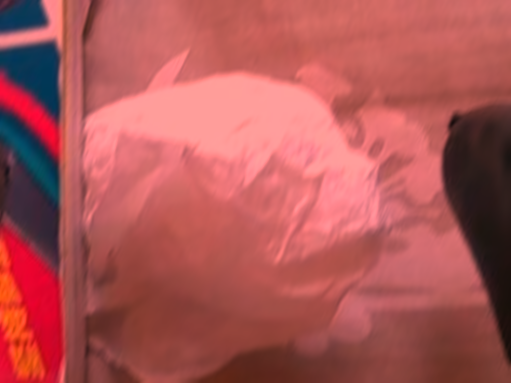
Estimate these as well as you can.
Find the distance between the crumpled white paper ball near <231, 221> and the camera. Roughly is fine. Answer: about 0.11 m
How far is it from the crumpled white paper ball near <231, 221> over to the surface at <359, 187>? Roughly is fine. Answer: about 0.02 m
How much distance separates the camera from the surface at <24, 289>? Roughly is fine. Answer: about 0.12 m
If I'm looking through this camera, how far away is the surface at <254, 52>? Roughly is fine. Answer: about 0.13 m
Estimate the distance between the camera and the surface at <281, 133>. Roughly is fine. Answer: about 0.11 m
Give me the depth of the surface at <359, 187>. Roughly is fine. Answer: about 0.11 m
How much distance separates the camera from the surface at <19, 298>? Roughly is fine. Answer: about 0.12 m
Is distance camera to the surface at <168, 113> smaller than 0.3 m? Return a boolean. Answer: true
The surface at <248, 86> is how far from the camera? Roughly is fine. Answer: about 0.12 m
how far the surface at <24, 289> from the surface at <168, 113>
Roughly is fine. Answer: about 0.04 m
